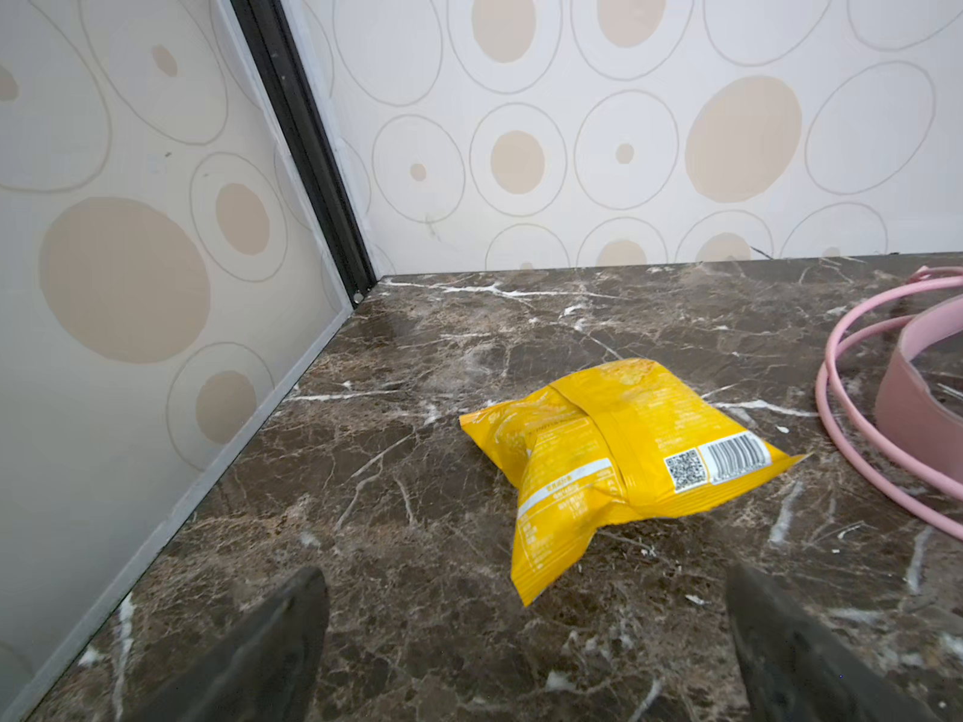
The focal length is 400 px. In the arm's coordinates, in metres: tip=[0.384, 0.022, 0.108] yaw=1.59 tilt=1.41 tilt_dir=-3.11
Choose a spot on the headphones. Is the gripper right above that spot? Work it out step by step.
Headphones: pixel (956, 438)
Where the gripper would land: below the picture
Error right in the picture ≈ 0.197 m
Error up in the picture ≈ 0.084 m
Picture right, in the arm's axes = (cos(yaw), sin(yaw)) = (cos(1.59), sin(1.59)) = (-0.019, 1.000)
Picture up, in the arm's axes = (-sin(yaw), cos(yaw)) = (-1.000, -0.019)
Move = error right × picture right + error up × picture up = 0.197 × (-0.019, 1.000) + 0.084 × (-1.000, -0.019) = (-0.088, 0.195) m
Goal = tip + move = (0.384, 0.022) + (-0.088, 0.195) = (0.296, 0.217) m
Distance to move = √((-0.088)² + 0.195²) = 0.214 m
Lined up (within 0.02 m)? 0.214 ≥ 0.02, so no
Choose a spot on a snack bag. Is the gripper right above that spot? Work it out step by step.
Snack bag: pixel (617, 462)
Where the gripper would land: below the picture
Error right in the picture ≈ 0.036 m
Error up in the picture ≈ 0.070 m
Picture right, in the arm's axes = (cos(yaw), sin(yaw)) = (cos(1.59), sin(1.59)) = (-0.019, 1.000)
Picture up, in the arm's axes = (-sin(yaw), cos(yaw)) = (-1.000, -0.019)
Move = error right × picture right + error up × picture up = 0.036 × (-0.019, 1.000) + 0.070 × (-1.000, -0.019) = (-0.071, 0.035) m
Goal = tip + move = (0.384, 0.022) + (-0.071, 0.035) = (0.313, 0.057) m
Distance to move = √((-0.071)² + 0.035²) = 0.079 m
Lined up (within 0.02 m)? 0.079 ≥ 0.02, so no
